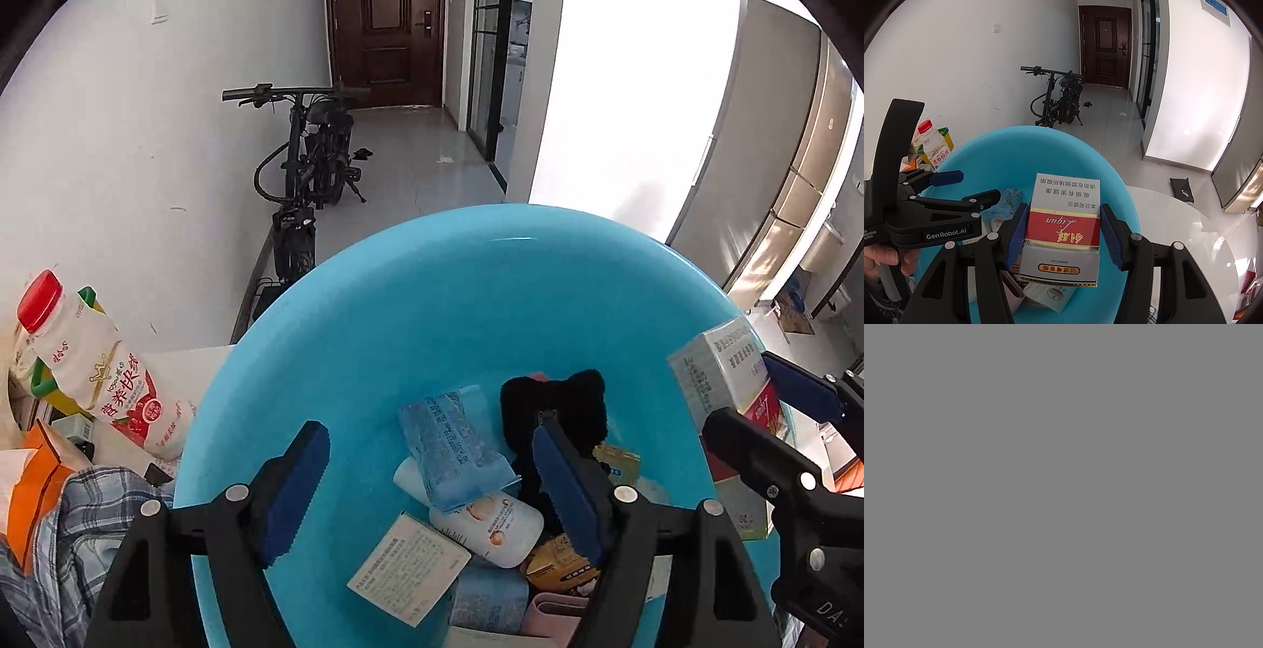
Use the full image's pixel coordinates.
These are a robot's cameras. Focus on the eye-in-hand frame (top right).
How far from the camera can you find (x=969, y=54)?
24.80 inches

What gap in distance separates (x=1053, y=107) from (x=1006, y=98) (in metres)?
0.419

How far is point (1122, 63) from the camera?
2830mm

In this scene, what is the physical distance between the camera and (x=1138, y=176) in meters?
1.281

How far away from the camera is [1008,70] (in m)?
1.047

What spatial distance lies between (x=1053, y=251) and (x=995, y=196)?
0.326 ft

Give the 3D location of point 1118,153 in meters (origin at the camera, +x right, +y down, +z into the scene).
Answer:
(0.581, -0.137, 1.524)

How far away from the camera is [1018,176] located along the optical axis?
0.806 feet

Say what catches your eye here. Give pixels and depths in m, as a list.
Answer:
- blue basin (1038, 149): 0.207 m
- carton (1064, 224): 0.104 m

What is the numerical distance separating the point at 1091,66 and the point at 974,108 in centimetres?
338.4

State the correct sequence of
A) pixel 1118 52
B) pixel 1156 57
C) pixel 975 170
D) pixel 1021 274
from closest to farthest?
pixel 1021 274
pixel 975 170
pixel 1156 57
pixel 1118 52

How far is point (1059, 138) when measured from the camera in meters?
0.187

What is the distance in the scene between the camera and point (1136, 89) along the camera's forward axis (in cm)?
248.9

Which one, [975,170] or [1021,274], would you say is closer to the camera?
[1021,274]

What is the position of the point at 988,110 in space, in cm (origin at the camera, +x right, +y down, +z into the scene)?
(-55.1, -41.7, 98.5)

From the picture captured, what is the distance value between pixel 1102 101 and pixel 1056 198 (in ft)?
9.438

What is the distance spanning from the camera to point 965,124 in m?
0.815

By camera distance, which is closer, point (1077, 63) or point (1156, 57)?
point (1156, 57)
